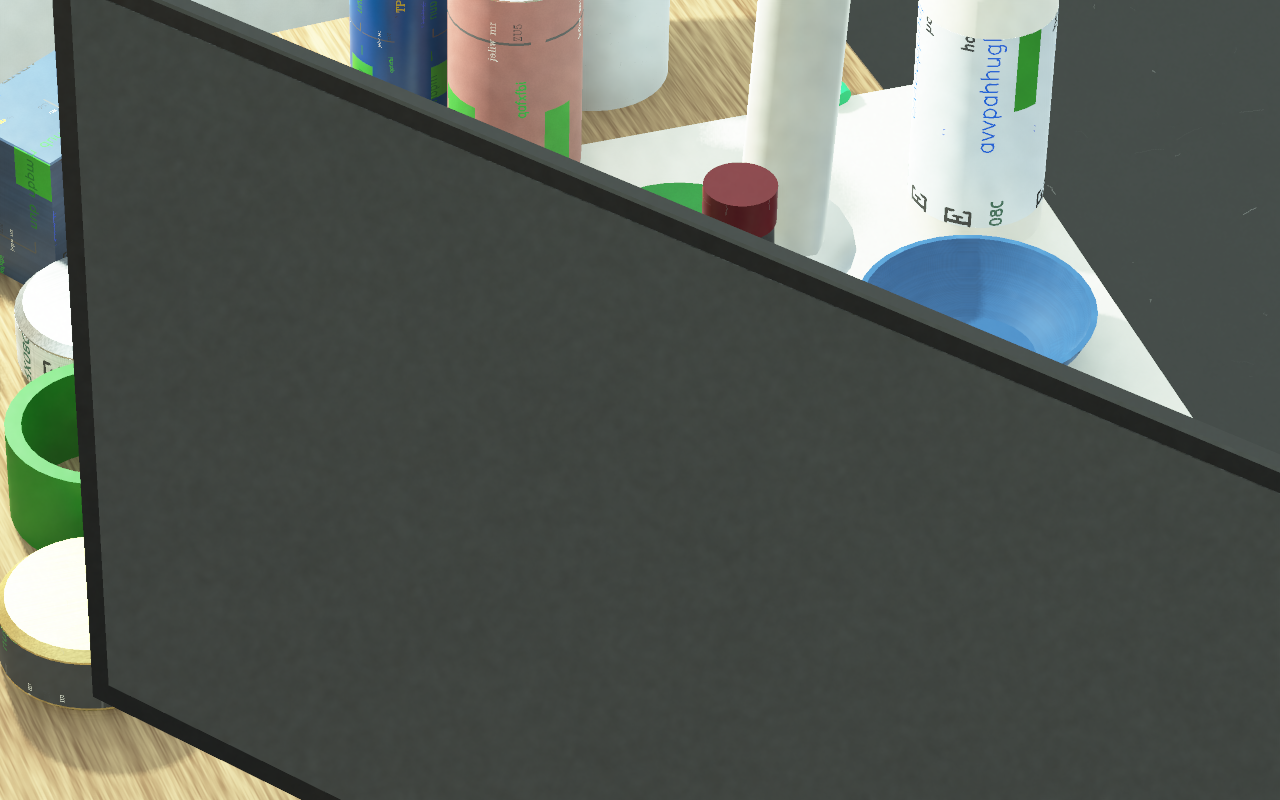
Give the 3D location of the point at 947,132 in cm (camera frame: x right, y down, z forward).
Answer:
(14.7, -12.8, 254.1)

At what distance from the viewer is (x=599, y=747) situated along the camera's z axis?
6.369 ft

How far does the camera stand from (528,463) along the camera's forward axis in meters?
1.88

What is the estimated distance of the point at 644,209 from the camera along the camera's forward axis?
5.846 ft

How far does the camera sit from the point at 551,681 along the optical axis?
1.94 metres

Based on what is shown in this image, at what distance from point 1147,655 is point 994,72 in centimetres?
79.9

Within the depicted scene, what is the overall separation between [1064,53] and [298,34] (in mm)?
1607

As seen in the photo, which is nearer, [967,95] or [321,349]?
[321,349]

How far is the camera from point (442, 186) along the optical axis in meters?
1.83

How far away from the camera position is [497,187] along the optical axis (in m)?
1.82

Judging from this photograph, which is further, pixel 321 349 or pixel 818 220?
pixel 818 220

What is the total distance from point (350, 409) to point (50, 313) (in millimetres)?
574

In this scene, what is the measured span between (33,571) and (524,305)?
544 millimetres

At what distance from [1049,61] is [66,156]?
71.7 centimetres

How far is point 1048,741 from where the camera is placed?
1.80 metres

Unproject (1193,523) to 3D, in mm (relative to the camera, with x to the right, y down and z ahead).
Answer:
(178, 40, 1708)

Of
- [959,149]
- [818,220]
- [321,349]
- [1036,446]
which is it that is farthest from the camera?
[959,149]

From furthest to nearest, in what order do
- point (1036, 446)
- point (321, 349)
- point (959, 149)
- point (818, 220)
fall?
point (959, 149)
point (818, 220)
point (321, 349)
point (1036, 446)

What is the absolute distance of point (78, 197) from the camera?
6.407ft

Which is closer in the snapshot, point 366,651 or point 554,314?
point 554,314

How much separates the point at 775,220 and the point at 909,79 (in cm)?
210.4

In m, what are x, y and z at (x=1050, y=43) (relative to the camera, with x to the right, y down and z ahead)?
(0.195, -0.170, 2.524)

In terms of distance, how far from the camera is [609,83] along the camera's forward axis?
2.66 meters
